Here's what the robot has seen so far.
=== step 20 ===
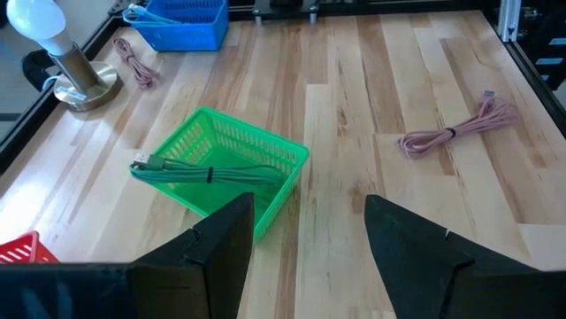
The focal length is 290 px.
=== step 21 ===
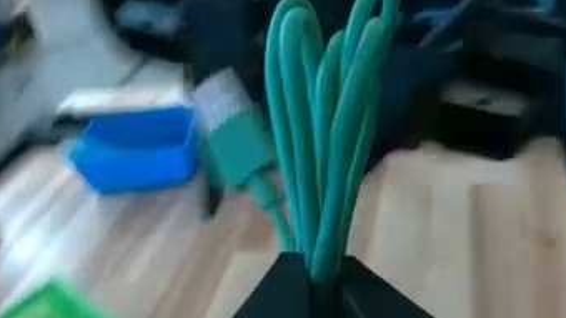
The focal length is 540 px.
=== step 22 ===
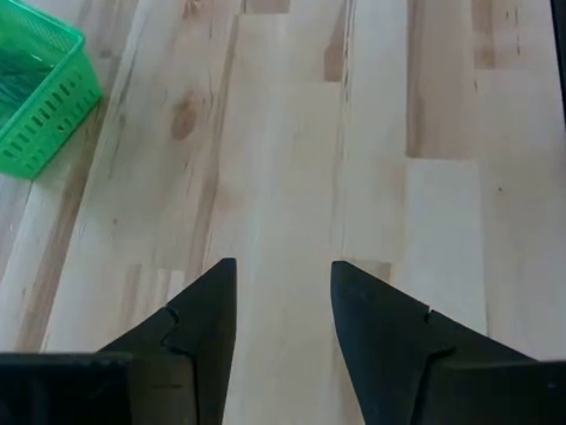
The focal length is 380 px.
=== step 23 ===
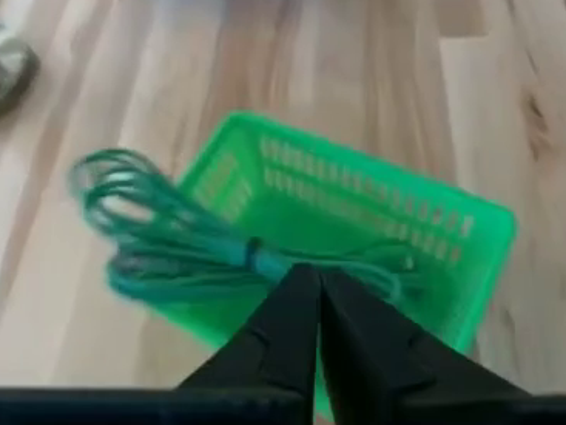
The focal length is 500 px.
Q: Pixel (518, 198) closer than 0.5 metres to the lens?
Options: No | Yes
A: Yes
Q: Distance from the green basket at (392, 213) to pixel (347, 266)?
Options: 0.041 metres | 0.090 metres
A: 0.041 metres
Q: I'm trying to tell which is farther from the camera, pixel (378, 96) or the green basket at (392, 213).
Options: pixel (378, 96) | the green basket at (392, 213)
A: pixel (378, 96)
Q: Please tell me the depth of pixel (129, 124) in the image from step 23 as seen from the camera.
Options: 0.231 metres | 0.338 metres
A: 0.338 metres
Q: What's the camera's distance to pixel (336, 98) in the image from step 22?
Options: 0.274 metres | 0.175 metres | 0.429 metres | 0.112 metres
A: 0.274 metres
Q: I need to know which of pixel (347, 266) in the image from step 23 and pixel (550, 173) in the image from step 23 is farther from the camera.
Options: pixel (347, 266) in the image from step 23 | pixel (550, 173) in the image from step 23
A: pixel (550, 173) in the image from step 23
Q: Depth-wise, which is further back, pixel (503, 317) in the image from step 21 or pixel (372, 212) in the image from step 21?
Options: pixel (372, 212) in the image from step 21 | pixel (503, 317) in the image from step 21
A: pixel (372, 212) in the image from step 21
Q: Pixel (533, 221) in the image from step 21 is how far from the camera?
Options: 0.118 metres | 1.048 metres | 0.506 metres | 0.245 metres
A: 0.506 metres
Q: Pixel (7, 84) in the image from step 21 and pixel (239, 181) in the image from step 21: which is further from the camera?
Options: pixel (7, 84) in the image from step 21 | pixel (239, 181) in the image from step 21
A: pixel (7, 84) in the image from step 21
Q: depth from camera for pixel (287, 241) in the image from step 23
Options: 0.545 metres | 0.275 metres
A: 0.275 metres
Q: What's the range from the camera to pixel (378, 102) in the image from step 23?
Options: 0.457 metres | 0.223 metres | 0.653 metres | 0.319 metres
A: 0.319 metres
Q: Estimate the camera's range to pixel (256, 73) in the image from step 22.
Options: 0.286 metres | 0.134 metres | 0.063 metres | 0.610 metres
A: 0.286 metres
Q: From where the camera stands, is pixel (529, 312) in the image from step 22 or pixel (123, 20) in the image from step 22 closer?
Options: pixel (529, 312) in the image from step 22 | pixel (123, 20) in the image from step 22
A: pixel (529, 312) in the image from step 22
